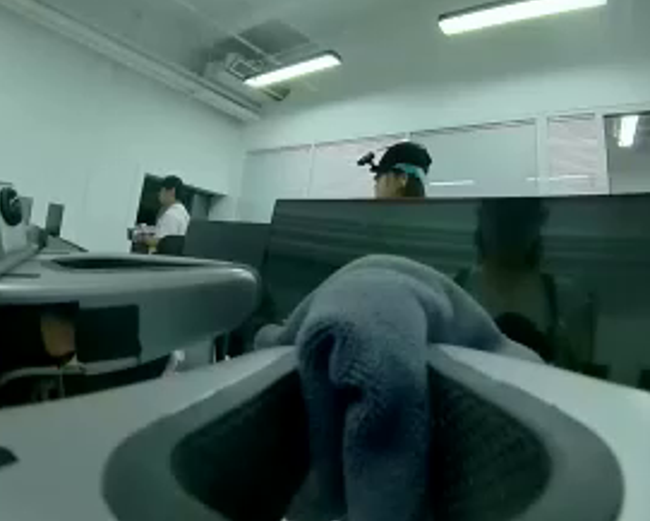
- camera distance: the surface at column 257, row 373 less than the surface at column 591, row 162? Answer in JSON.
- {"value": true}
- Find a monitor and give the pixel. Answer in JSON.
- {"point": [629, 282]}
